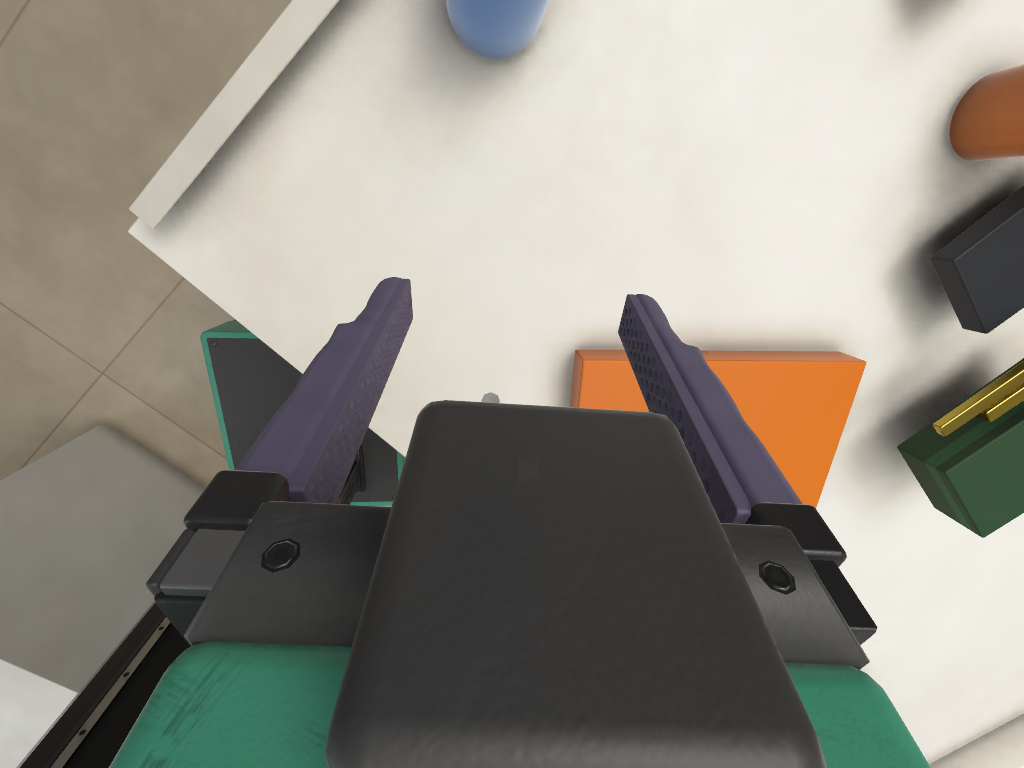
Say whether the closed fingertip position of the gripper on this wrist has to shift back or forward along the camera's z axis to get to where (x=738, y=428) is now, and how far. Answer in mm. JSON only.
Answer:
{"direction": "back", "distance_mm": 65}

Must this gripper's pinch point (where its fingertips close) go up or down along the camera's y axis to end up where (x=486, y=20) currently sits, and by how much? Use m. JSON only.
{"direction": "up", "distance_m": 0.194}

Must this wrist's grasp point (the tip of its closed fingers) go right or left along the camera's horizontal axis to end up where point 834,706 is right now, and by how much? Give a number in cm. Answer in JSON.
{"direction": "right", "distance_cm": 3.3}

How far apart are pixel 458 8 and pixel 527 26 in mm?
45

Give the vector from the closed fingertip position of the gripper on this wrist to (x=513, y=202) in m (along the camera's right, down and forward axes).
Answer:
(-0.001, -0.125, 0.200)

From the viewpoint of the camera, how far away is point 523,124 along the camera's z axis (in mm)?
346

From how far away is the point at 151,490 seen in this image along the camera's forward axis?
1.141 metres

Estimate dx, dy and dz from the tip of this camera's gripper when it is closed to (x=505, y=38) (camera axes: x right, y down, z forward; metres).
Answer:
(-0.007, -0.202, 0.123)

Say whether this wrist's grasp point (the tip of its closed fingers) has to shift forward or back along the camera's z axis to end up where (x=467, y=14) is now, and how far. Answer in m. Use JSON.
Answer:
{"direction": "forward", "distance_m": 0.103}

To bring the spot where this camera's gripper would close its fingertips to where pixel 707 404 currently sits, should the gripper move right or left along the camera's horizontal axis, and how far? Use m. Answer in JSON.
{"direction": "right", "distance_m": 0.047}

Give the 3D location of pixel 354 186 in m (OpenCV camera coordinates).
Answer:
(-0.129, -0.162, 0.351)

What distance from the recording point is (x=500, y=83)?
33.5 centimetres

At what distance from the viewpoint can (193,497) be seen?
121.8cm

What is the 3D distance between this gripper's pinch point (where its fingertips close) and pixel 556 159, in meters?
0.250

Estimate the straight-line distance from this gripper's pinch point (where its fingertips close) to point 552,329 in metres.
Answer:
0.248

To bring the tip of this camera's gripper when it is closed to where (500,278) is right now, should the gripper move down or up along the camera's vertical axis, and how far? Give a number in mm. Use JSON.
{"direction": "up", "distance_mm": 65}

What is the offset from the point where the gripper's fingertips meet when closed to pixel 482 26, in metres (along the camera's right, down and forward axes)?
(-0.021, -0.199, 0.109)

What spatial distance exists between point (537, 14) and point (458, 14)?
5.2 centimetres

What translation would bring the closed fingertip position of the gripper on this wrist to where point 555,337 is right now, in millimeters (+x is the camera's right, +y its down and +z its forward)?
(40, -15, 247)

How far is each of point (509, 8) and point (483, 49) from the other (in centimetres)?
7.2
